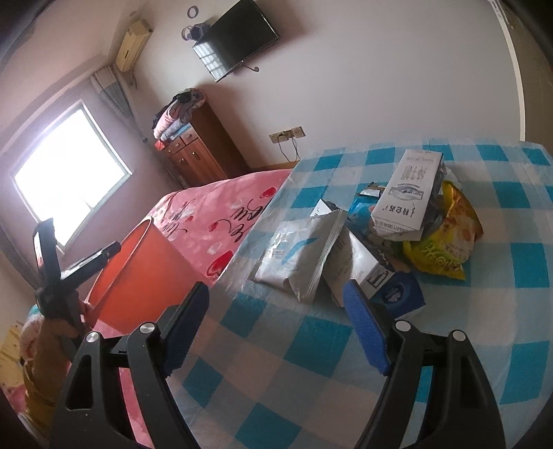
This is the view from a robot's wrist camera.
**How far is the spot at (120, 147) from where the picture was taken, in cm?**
202.8

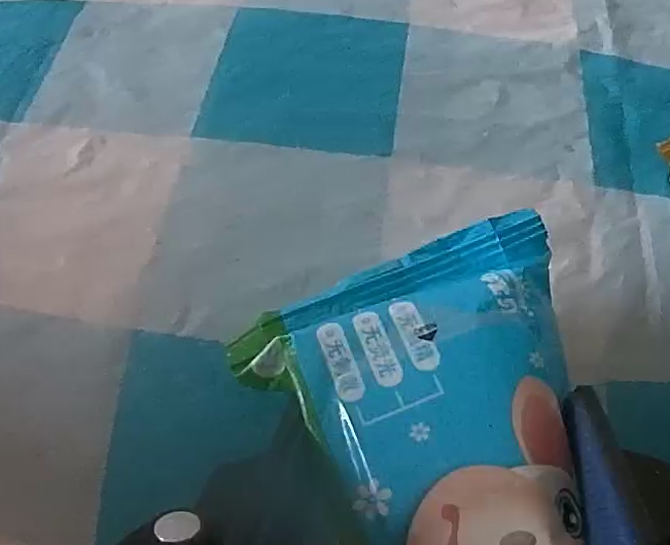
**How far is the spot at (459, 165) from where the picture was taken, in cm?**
16.7

